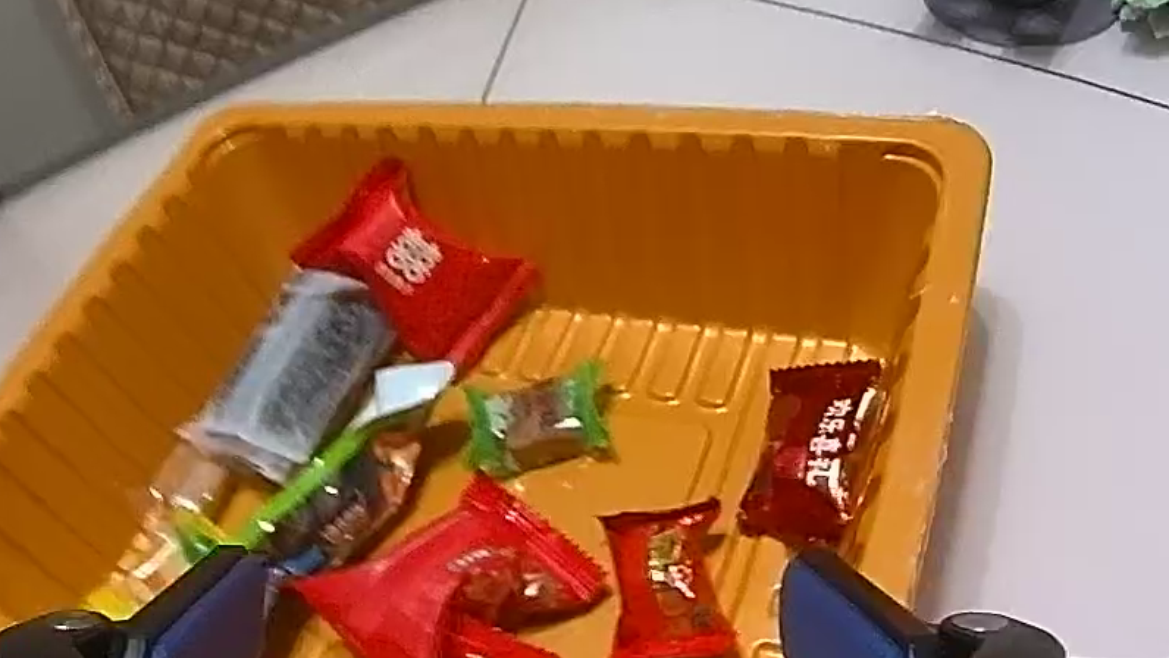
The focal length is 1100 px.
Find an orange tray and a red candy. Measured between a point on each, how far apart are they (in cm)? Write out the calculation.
Orange tray: pixel (708, 251), depth ≈ 32.3 cm
Red candy: pixel (447, 298), depth ≈ 34.8 cm
Offset in the image plane ≈ 8.0 cm
Depth offset = 34.8 - 32.3 = 2.5 cm
Distance = sqrt(offset in the image plane^2 + depth offset^2) = sqrt(8.0^2 + 2.5^2) = 8.4 cm
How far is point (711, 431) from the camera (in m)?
0.313
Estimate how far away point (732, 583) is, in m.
0.276
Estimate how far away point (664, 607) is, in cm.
26.1
